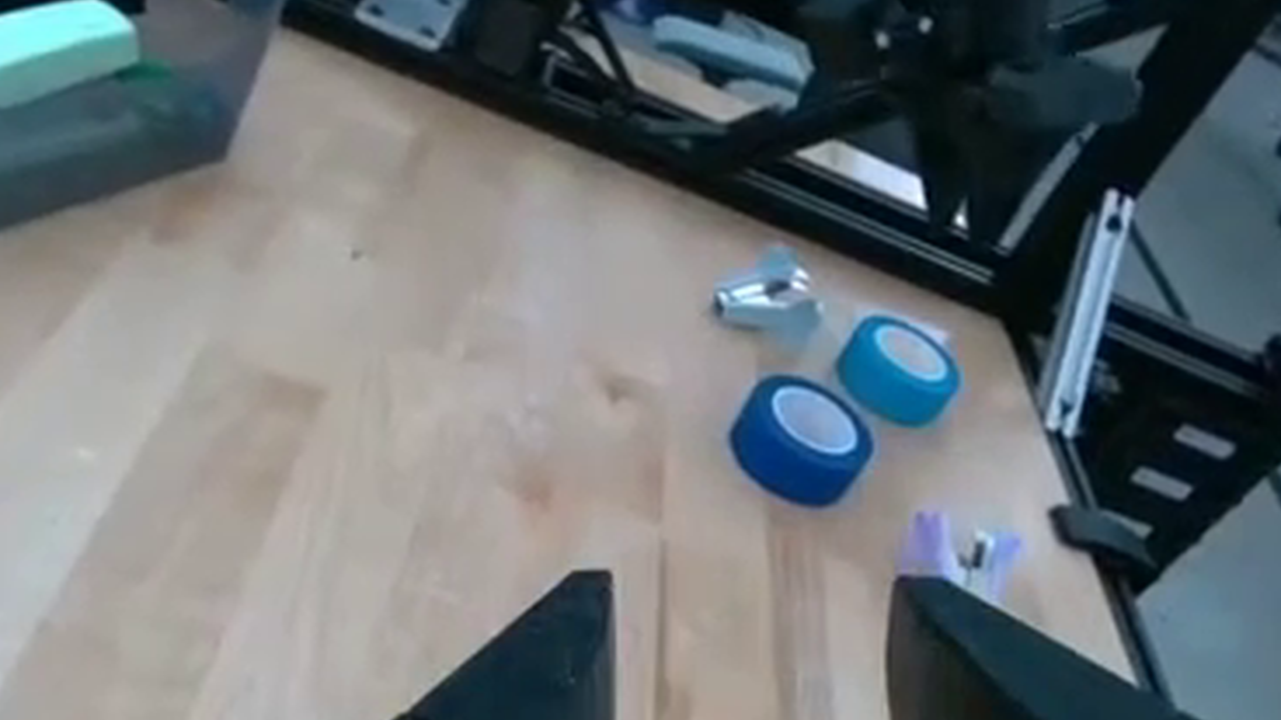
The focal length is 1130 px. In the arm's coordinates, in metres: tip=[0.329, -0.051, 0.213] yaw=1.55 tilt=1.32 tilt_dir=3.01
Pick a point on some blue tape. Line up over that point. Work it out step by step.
Blue tape: pixel (805, 450)
Spot straight below the gripper: below the image
Offset right in the image: about 0.141 m
Offset up in the image: about 0.309 m
Image right, in the arm's axes = (cos(yaw), sin(yaw)) = (cos(1.55), sin(1.55)) = (0.021, 1.000)
Image up, in the arm's axes = (-sin(yaw), cos(yaw)) = (-1.000, 0.021)
Move = offset right * image right + offset up * image up = 0.141 * (0.021, 1.000) + 0.309 * (-1.000, 0.021) = (-0.306, 0.147) m
Target = tip + move = (0.329, -0.051) + (-0.306, 0.147) = (0.023, 0.096) m
Distance to move = sqrt((-0.306)^2 + 0.147^2) = 0.339 m
Lined up already (within 0.02 m)? 0.339 >= 0.02, so no
